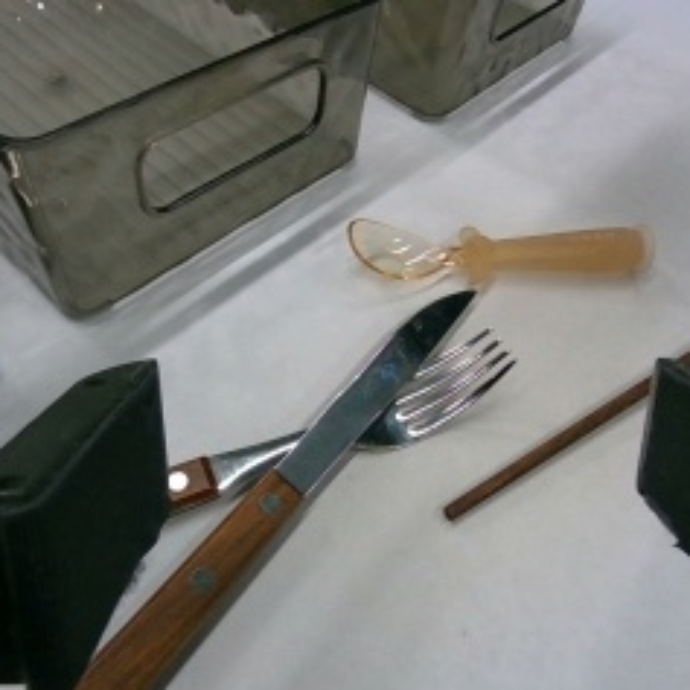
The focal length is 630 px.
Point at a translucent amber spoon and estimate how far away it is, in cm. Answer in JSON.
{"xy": [496, 251], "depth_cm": 25.4}
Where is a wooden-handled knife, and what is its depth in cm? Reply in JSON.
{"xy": [321, 467], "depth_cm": 19.4}
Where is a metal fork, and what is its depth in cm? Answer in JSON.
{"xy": [423, 397], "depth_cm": 22.0}
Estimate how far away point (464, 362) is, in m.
0.231
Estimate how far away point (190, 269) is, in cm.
24.2
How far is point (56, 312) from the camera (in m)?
0.224
